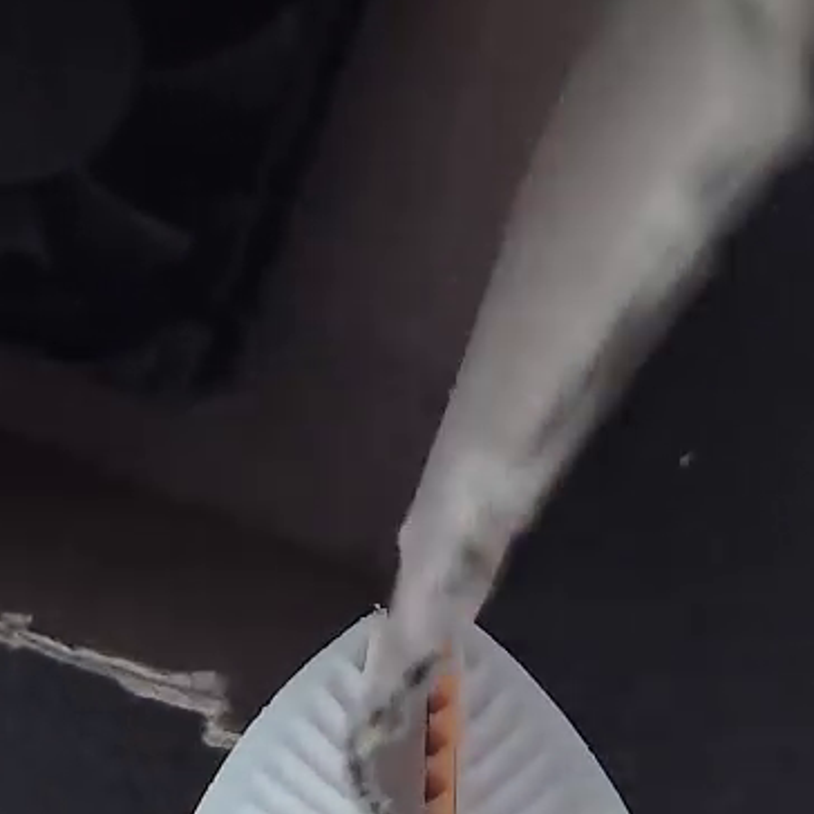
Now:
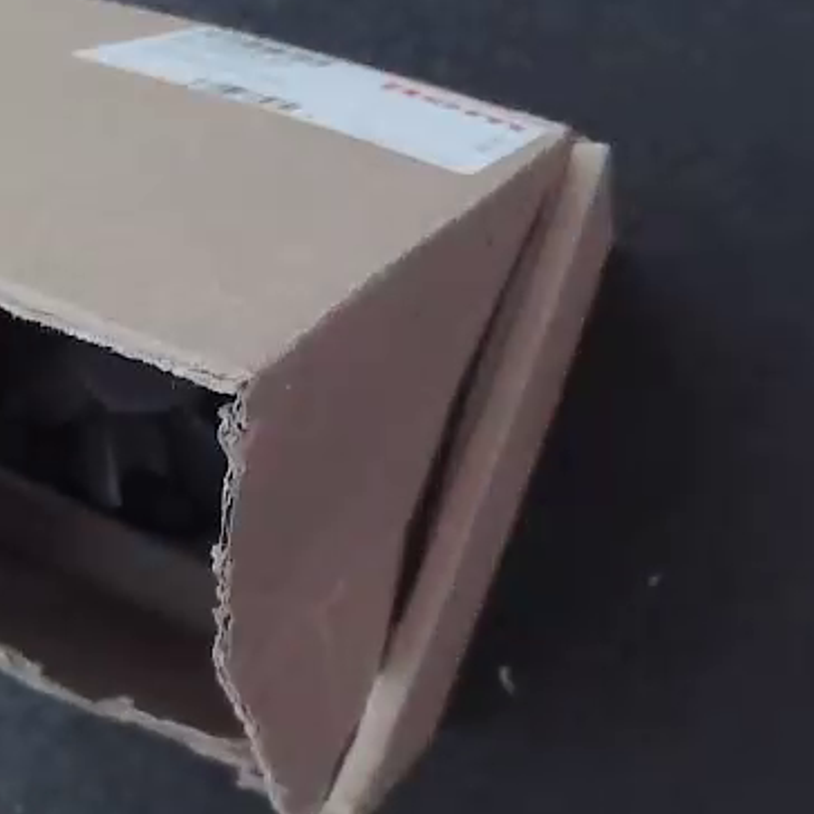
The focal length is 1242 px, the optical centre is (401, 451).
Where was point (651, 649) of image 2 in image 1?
[685, 524]
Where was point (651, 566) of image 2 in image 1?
[693, 415]
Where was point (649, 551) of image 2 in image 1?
[692, 394]
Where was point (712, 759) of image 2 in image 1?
[748, 671]
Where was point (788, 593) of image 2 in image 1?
out of view
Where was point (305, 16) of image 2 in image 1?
out of view
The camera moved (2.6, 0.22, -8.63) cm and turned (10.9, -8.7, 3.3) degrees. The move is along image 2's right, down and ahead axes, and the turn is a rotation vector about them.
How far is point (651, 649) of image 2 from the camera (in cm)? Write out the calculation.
Same point in image 1: (685, 524)
Lens distortion: small
Corrected for the turn = (685, 524) rotated by (-10.9, 8.7, -3.3) degrees = (916, 753)
Parallax in x = 916 − 651 = 265 px
Pixels from centre = 916 − 401 = 515 px
Depth = (focal length × move right − pixels from centre × move ahead) / parallax = (1242 × 2.6 − 515 × (-8.63)) / 265 = (3229.2 − (-4444.45)) / 265 = 7673.65 / 265 = 29.0 cm
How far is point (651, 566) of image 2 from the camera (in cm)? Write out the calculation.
Same point in image 1: (693, 415)
Lens distortion: small
Corrected for the turn = (693, 415) rotated by (-10.9, 8.7, -3.3) degrees = (911, 634)
Parallax in x = 911 − 651 = 260 px
Pixels from centre = 911 − 401 = 510 px
Depth = (focal length × move right − pixels from centre × move ahead) / parallax = (1242 × 2.6 − 510 × (-8.63)) / 260 = (3229.2 − (-4401.3)) / 260 = 7630.5 / 260 = 29.3 cm
